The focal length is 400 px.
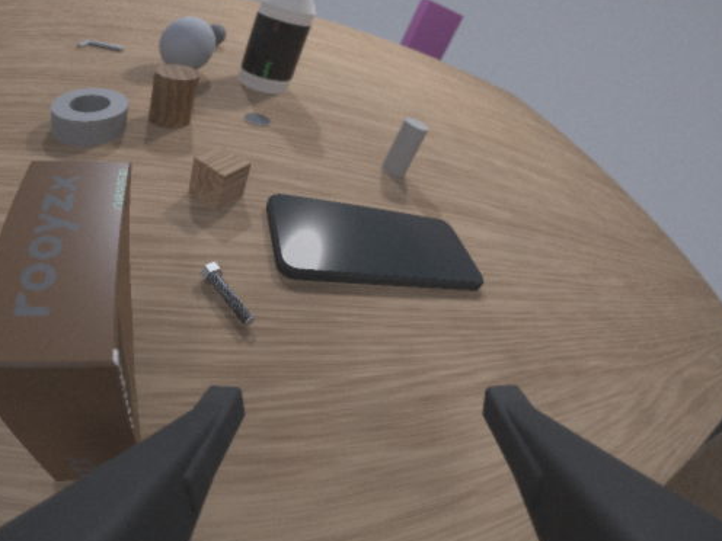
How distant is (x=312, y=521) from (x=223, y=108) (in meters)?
0.326

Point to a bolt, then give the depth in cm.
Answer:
(224, 293), 17.7 cm

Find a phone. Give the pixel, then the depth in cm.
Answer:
(366, 246), 24.1 cm

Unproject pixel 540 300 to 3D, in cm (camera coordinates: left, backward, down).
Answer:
(-14.2, -29.5, 2.4)

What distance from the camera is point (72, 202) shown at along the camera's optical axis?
85mm

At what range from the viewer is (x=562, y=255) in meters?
0.379

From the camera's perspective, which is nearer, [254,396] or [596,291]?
[254,396]

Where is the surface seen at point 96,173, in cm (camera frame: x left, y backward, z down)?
(7.6, -9.6, -2.8)

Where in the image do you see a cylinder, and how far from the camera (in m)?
(173,96), 0.252 m

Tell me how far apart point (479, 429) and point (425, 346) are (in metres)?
0.053

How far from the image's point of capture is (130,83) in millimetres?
301

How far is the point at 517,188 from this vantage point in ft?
1.540

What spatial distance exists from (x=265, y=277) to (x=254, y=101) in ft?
0.774

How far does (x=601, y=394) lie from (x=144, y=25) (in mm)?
684

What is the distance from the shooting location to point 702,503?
2.196 feet

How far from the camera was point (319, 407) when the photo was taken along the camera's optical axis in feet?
0.528

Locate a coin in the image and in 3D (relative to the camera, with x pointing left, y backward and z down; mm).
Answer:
(256, 119), at (91, -325, -131)

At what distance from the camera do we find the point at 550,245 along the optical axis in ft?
1.262

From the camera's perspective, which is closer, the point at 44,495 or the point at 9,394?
the point at 9,394

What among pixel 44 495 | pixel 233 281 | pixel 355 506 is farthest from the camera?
pixel 233 281

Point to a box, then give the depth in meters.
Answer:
(61, 317), 0.064 meters

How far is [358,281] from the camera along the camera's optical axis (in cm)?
22.3
